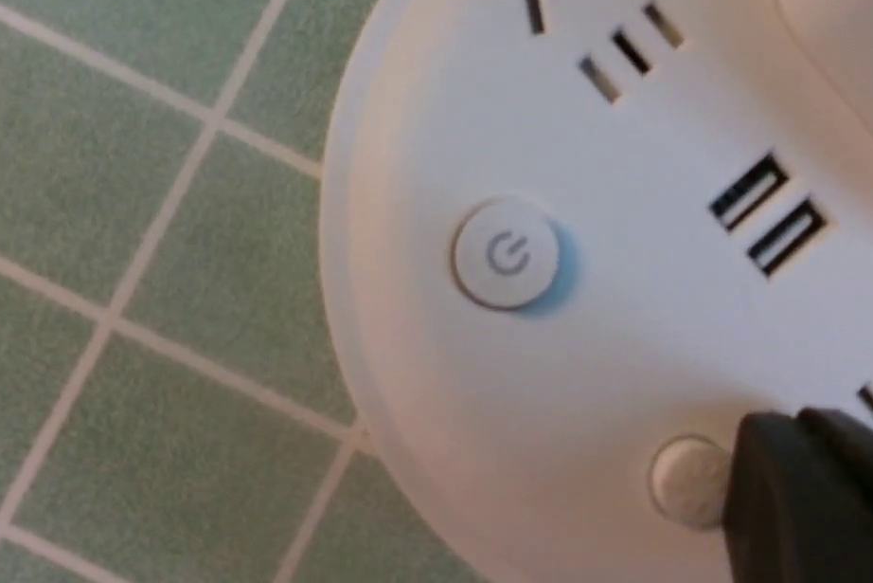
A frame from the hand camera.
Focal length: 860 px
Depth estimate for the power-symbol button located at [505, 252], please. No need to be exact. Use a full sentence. The image puts the power-symbol button located at [505, 252] at a depth of 12 cm.
